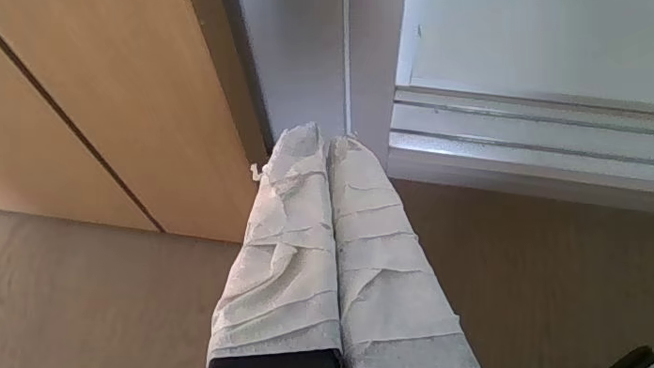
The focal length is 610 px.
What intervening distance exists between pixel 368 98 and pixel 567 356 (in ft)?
1.260

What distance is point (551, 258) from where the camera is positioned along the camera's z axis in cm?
79.7

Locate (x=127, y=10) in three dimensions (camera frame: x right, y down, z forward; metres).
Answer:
(-0.119, -0.103, 0.354)

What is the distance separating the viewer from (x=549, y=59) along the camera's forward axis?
81.8cm

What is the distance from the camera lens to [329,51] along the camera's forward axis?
0.579 meters

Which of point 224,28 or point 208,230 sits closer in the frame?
point 224,28

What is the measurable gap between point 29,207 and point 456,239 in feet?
1.825

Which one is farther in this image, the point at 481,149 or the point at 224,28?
the point at 481,149

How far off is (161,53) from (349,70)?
0.848 feet

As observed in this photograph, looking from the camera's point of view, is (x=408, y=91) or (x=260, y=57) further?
(x=408, y=91)

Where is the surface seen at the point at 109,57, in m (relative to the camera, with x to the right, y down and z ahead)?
(-0.149, -0.087, 0.406)

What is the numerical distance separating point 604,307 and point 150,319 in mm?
553

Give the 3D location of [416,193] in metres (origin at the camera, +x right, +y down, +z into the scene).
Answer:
(0.116, 0.012, 0.832)

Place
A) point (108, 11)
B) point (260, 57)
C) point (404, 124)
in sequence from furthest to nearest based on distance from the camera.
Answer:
point (404, 124), point (260, 57), point (108, 11)

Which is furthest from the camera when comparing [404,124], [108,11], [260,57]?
[404,124]

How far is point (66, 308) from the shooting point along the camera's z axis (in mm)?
772

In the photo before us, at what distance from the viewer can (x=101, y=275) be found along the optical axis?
0.787 meters

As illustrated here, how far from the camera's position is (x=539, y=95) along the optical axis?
805 mm

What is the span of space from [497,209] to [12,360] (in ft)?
2.141

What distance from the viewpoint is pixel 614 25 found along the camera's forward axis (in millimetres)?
831

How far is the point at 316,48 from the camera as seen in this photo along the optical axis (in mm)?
575

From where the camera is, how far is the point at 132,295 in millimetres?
778

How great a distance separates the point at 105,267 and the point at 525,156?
555 mm
